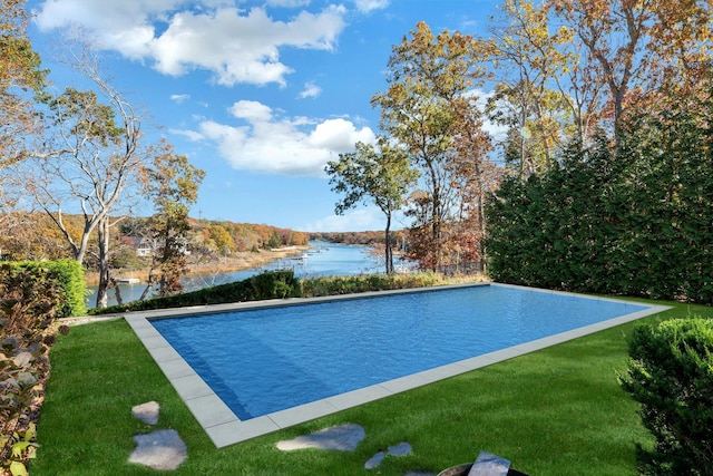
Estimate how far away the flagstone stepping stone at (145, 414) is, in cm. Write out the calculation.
Edge pixels: (131, 412), (159, 412)
Actual size ≈ 29.4 cm
Size in pixels = 159 − 131 = 28 px
Focal length ≈ 390 px
Distance from the camera = focal length × actual size / size in pixels = 390 × 29.4 / 28 = 409.5 cm
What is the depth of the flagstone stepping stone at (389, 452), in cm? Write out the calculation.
Edge pixels: (364, 464), (411, 445)
Actual size ≈ 41.7 cm
Size in pixels = √((411 − 364)² + (464 − 445)²) = 51 px
Distance from the camera = focal length × actual size / size in pixels = 390 × 41.7 / 51 = 318.9 cm
